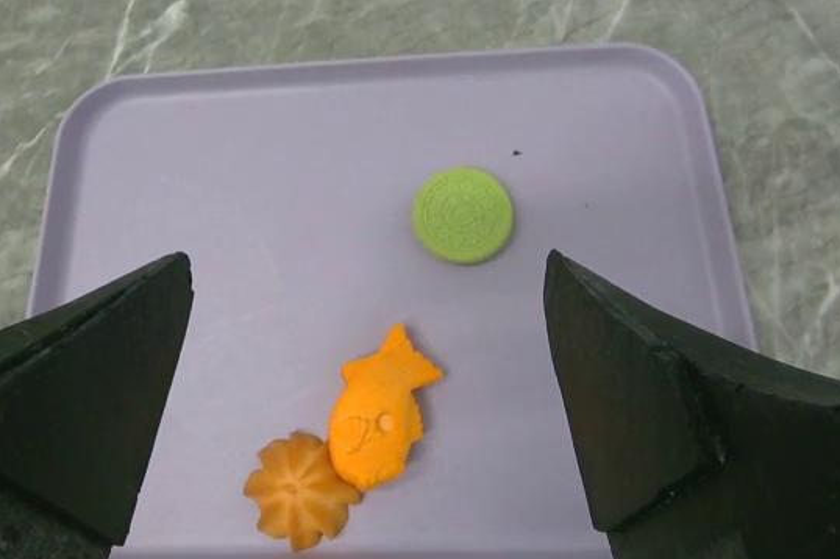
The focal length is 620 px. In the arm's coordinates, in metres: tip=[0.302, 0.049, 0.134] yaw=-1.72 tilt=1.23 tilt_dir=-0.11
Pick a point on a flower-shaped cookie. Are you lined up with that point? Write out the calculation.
Flower-shaped cookie: at (298, 491)
Where the gripper would land, going straight down: (404, 333)
Offset right in the picture ≈ -0.041 m
Offset up in the picture ≈ -0.061 m
Picture right, in the arm's axes = (cos(yaw), sin(yaw)) = (cos(-1.72), sin(-1.72)) = (-0.149, -0.989)
Picture up, in the arm's axes = (-sin(yaw), cos(yaw)) = (0.989, -0.149)
Move = offset right × picture right + offset up × picture up = -0.041 × (-0.149, -0.989) + (-0.061) × (0.989, -0.149) = (-0.054, 0.050) m
New position = tip + move = (0.302, 0.049) + (-0.054, 0.050) = (0.248, 0.099) m
Length of the move = √((-0.054)² + 0.050²) = 0.074 m
Lined up (within 0.02 m)? 0.074 ≥ 0.02, so no
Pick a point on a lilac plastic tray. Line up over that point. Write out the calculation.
Lilac plastic tray: at (281, 174)
Where the gripper would land, going straight down: (404, 333)
Offset right in the picture ≈ -0.060 m
Offset up in the picture ≈ 0.076 m
Picture right, in the arm's axes = (cos(yaw), sin(yaw)) = (cos(-1.72), sin(-1.72)) = (-0.149, -0.989)
Picture up, in the arm's axes = (-sin(yaw), cos(yaw)) = (0.989, -0.149)
Move = offset right × picture right + offset up × picture up = -0.060 × (-0.149, -0.989) + 0.076 × (0.989, -0.149) = (0.084, 0.048) m
New position = tip + move = (0.302, 0.049) + (0.084, 0.048) = (0.386, 0.097) m
Length of the move = √(0.084² + 0.048²) = 0.097 m
Lined up before the move (within 0.02 m)? 0.097 ≥ 0.02, so no
